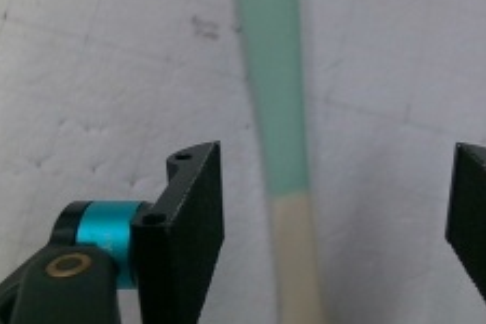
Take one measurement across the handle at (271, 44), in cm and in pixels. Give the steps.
Real size ≈ 1.6 cm
Opposite edges: (244, 47), (300, 42)
Apparent size = √((300 - 244)² + (47 - 42)²) = 56 px
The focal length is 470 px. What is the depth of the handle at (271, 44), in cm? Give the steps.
Distance = focal length × real size / apparent size = 470 × 1.6 / 56 = 13.4 cm
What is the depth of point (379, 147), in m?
0.13
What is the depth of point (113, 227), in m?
0.08
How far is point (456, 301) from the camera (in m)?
0.13
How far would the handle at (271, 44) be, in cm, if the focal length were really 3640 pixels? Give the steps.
Distance = focal length × real size / apparent size = 3640 × 1.6 / 56 = 104.0 cm
